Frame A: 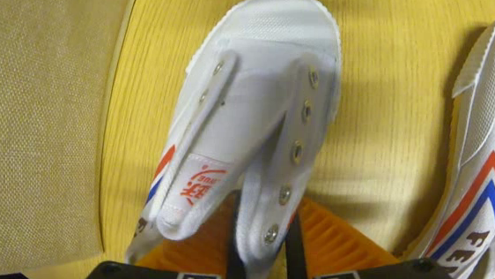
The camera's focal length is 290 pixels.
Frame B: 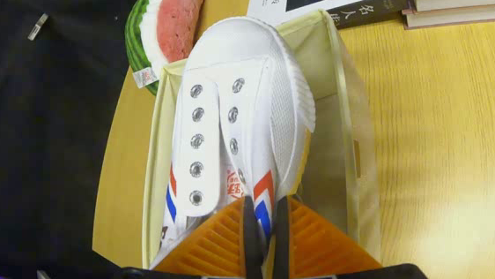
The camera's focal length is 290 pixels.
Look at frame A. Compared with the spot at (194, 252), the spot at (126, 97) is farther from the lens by 125 millimeters.
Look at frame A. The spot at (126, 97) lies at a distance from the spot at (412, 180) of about 226 millimeters.
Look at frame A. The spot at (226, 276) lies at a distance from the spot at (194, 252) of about 19 millimeters.
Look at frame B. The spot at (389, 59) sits 342 millimeters from the camera.
